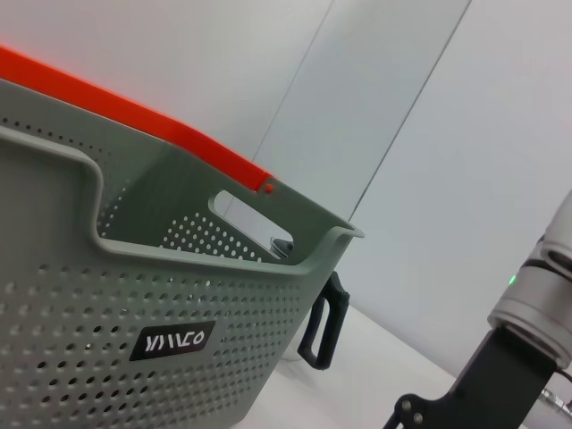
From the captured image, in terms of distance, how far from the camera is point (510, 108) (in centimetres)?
88.6

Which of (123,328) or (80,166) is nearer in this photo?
(80,166)

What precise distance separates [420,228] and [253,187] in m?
0.510

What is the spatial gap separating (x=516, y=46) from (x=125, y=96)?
2.183ft

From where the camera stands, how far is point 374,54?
0.802 meters

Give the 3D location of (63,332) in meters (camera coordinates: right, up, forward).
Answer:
(-0.098, -0.052, 0.248)

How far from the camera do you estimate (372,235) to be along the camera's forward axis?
0.995 m

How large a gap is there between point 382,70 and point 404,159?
0.193m

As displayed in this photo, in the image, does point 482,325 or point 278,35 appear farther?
point 482,325

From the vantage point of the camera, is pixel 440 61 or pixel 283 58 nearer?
pixel 283 58

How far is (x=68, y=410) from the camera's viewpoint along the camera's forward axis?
275 mm

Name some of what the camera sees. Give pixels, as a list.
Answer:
- black teapot handle (323, 326)

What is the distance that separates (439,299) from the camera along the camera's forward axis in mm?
929

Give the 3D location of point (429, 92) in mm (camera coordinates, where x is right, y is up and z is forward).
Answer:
(260, 220, 954)

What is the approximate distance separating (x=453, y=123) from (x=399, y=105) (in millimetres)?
98

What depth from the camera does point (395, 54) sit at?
33.36 inches

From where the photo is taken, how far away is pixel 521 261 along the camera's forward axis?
2.843 feet

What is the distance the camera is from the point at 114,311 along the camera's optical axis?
10.37 inches
